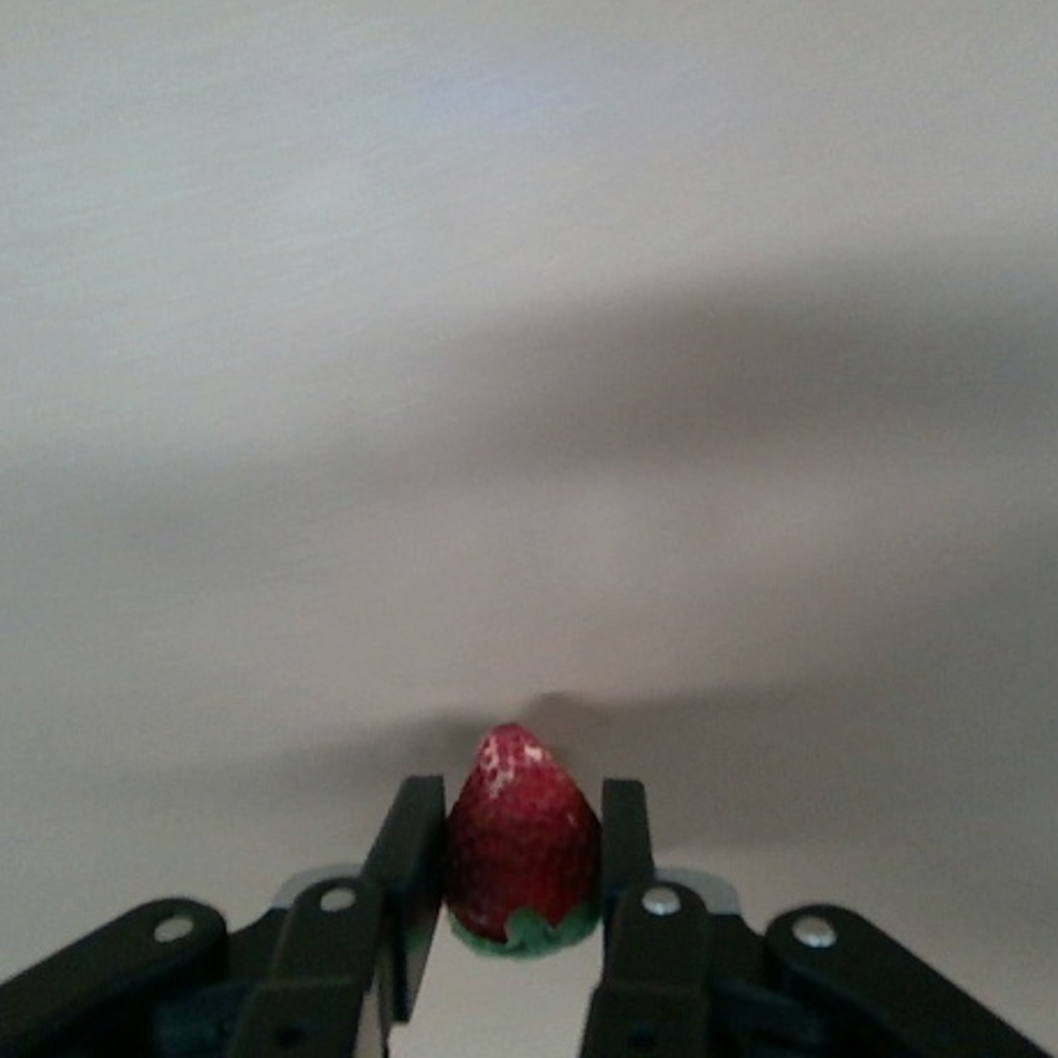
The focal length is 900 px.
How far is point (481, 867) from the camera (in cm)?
14.1
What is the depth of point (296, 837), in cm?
18.7
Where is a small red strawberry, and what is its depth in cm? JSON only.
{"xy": [520, 825], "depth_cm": 14.2}
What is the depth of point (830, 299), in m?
0.154
